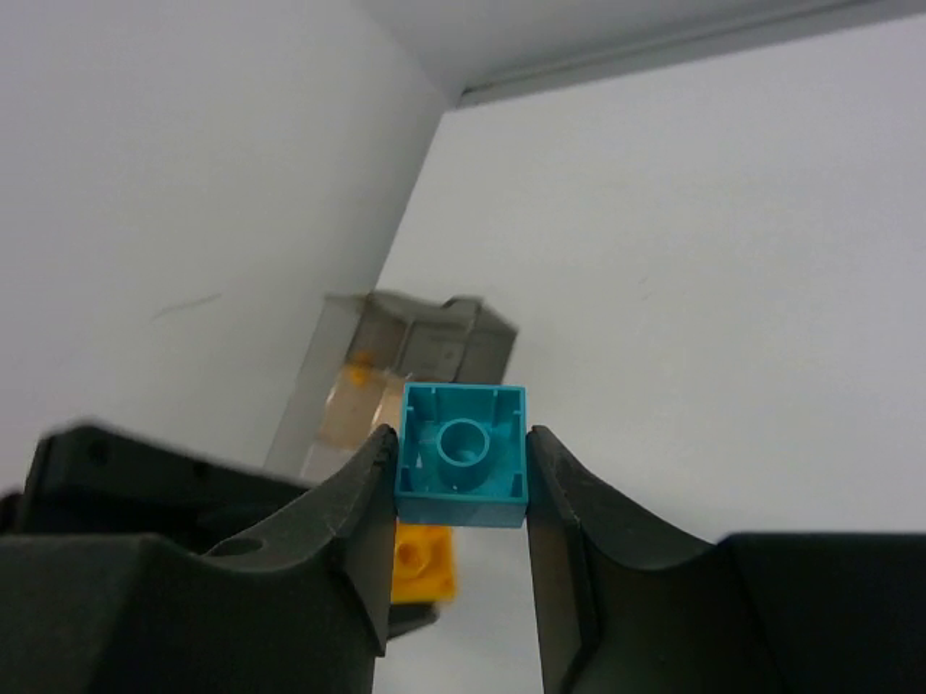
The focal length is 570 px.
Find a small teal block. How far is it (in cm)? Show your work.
Location: (460, 476)
Opposite edges: (460, 525), (465, 385)
Span in the image = sqrt((465 - 460)^2 + (525 - 385)^2) = 140 px
Actual span ≈ 3.5 cm
Depth = focal length * actual span / span in the image = 570 * 3.5 / 140 = 14.2 cm
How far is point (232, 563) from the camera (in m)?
0.07
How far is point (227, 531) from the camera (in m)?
0.19
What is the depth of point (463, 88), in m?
0.80
